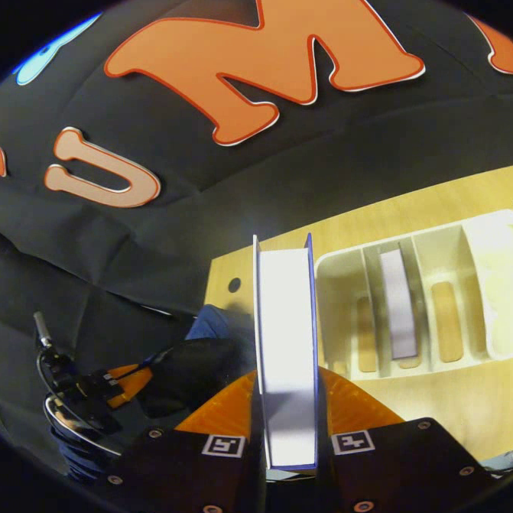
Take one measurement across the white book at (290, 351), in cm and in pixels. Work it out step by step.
Real span ≈ 3.6 cm
Opposite edges: (257, 353), (317, 350)
Apparent span = √((317 − 257)² + (353 − 350)²) = 60 px
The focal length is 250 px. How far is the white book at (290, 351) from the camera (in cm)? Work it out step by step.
Depth = focal length × real span / apparent span = 250 × 3.6 / 60 = 15.0 cm
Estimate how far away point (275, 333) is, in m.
0.143
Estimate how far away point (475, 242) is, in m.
0.276
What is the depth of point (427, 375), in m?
0.364
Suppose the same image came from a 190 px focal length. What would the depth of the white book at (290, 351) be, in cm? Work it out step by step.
Depth = focal length × real span / apparent span = 190 × 3.6 / 60 = 11.4 cm
